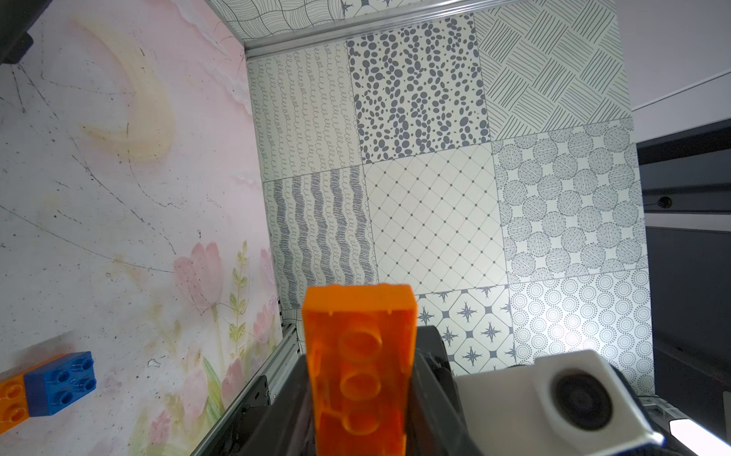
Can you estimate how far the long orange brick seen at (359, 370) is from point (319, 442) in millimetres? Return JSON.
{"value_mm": 28}

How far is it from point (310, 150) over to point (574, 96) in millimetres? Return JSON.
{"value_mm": 688}

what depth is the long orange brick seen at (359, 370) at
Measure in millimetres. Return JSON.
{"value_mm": 76}

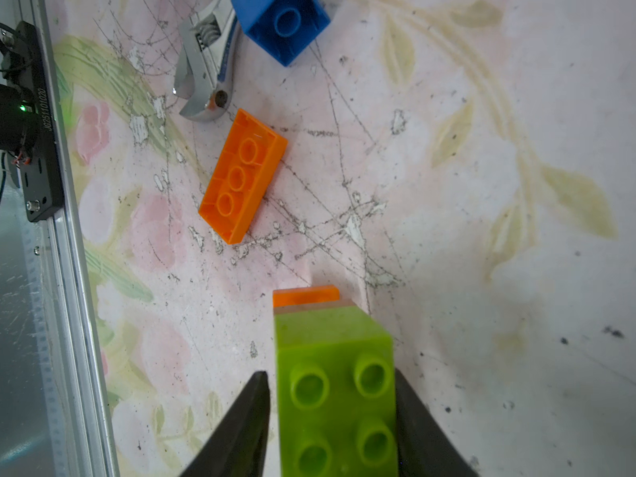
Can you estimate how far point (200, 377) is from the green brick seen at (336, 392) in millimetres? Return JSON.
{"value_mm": 161}

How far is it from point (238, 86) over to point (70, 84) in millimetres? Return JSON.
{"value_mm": 229}

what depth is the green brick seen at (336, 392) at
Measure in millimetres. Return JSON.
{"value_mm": 70}

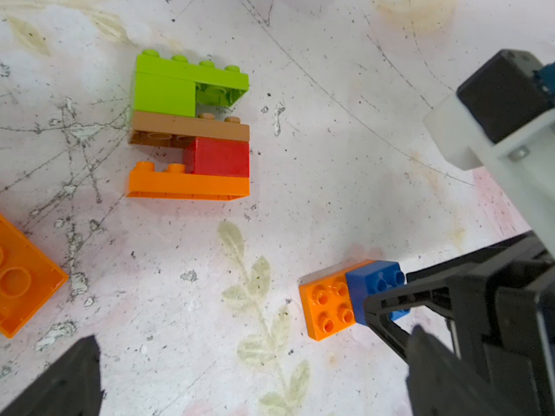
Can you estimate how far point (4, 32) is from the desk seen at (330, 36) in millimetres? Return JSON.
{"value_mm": 218}

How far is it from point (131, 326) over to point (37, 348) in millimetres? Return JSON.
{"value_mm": 43}

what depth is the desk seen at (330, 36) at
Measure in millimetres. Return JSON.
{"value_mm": 268}

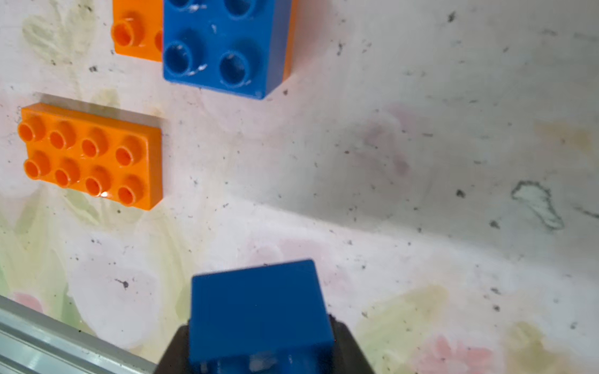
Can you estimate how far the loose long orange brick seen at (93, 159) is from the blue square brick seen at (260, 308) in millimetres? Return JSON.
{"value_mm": 101}

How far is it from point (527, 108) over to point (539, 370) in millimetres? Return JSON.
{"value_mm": 91}

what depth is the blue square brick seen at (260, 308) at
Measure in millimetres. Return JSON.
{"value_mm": 87}

